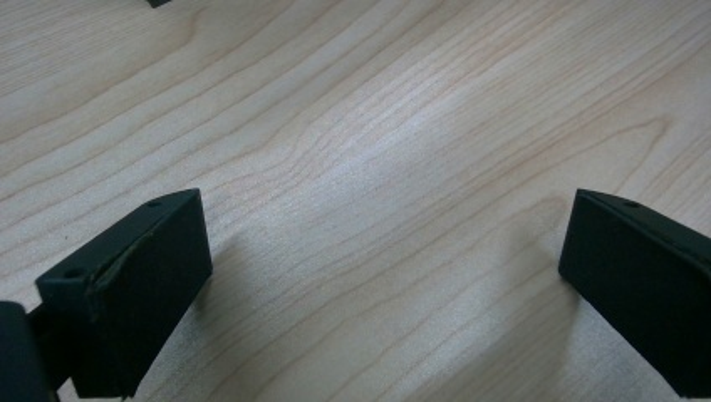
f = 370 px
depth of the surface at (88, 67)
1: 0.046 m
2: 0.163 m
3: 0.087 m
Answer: 2
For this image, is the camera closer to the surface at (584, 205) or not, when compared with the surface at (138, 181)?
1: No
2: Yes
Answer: 2
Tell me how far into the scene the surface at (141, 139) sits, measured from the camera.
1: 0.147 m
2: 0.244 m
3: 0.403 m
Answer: 1
